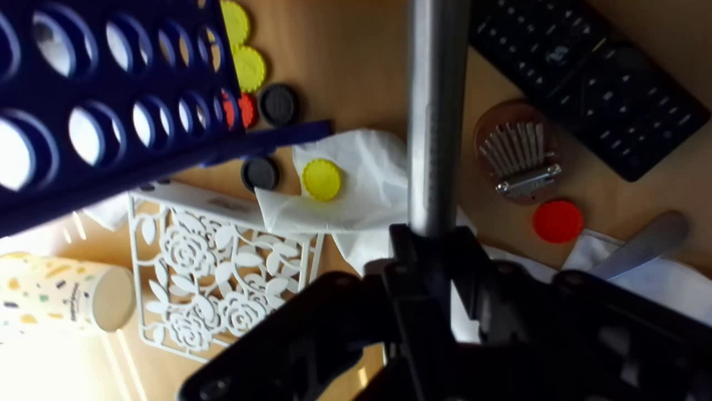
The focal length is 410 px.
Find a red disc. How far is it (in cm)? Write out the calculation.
Position in the image: (557, 220)
Opposite edges: (557, 200), (557, 243)
Apparent size = 243 - 200 = 43 px
Real size ≈ 3.1 cm
Depth = focal length * real size / apparent size = 410 * 3.1 / 43 = 29.6 cm
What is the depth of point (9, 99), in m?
0.15
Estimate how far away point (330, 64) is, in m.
0.30
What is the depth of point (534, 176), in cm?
26.5
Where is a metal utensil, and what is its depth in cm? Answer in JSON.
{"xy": [661, 237], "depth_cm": 27.2}
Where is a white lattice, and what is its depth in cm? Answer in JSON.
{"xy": [221, 270], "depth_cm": 35.1}
